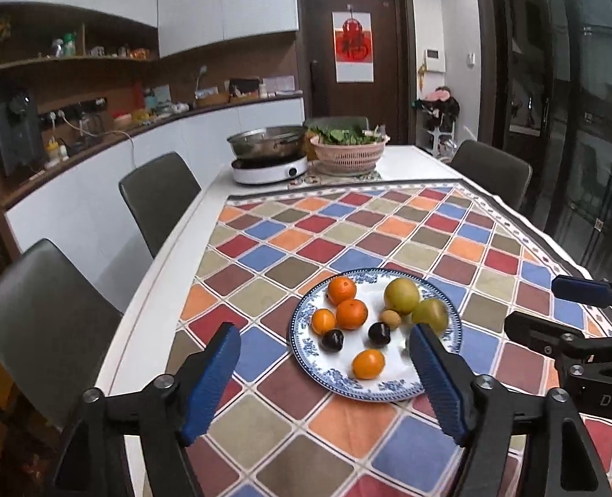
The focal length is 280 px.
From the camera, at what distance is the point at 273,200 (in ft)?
2.34

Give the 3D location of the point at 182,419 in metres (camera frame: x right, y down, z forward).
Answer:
(-0.037, 0.049, 0.064)

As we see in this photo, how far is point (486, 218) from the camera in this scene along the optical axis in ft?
1.81

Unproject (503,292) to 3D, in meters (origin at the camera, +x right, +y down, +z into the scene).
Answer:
(0.307, 0.068, 0.351)

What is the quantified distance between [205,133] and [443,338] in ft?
6.47

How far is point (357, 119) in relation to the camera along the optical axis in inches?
52.55

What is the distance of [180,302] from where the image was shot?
0.41 m

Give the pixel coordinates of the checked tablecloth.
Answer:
(282, 426)

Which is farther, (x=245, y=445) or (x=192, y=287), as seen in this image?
(x=192, y=287)

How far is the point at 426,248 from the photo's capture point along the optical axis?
47.1 cm

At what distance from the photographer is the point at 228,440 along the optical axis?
22.5 centimetres

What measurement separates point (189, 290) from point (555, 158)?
1.80 meters

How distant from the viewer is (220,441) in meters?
0.22

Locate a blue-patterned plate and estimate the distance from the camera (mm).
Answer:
(397,370), 275 mm

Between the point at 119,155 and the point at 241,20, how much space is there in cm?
122.1

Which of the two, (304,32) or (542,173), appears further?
(304,32)

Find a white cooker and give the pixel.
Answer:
[269,159]

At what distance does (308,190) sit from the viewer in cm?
75.5

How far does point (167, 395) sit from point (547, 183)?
1.86 meters

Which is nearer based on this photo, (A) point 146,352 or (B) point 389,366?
(B) point 389,366
